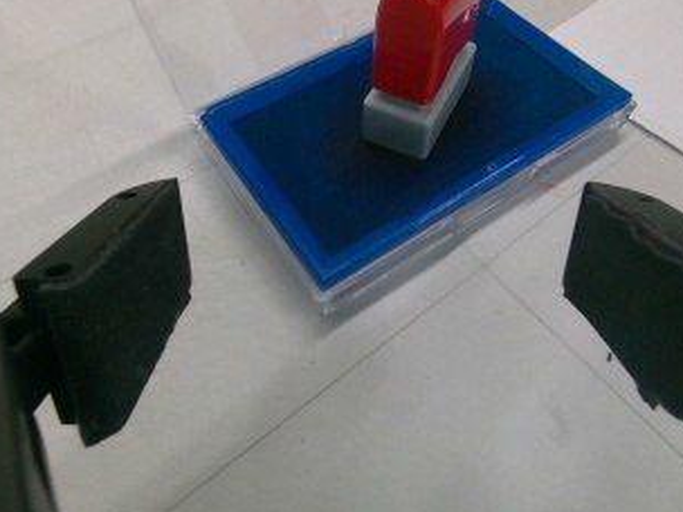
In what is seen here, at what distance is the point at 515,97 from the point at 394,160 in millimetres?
54

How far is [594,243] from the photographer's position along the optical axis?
0.091 m

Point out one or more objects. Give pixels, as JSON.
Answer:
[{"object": "clear plastic case", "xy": [320, 176]}]

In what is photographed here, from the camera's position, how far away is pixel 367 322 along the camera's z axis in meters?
0.150

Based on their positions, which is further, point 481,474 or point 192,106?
point 192,106

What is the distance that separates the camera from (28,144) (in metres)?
0.190

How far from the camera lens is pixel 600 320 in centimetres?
9.1

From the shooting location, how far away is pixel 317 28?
0.220 m

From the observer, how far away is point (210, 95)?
201 mm

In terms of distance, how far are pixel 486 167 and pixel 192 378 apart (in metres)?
0.113

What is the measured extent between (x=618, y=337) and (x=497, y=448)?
0.058 metres

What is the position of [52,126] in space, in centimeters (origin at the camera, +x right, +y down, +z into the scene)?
(-11.5, -5.2, 19.4)

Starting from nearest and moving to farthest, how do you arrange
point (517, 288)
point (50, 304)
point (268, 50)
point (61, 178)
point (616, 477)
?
1. point (50, 304)
2. point (616, 477)
3. point (517, 288)
4. point (61, 178)
5. point (268, 50)

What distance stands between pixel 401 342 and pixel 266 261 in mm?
51

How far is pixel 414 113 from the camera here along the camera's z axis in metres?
0.152

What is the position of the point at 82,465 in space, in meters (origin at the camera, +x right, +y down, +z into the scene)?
(-0.069, 0.056, 0.130)

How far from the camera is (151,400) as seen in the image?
139mm

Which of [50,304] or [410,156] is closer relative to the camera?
[50,304]
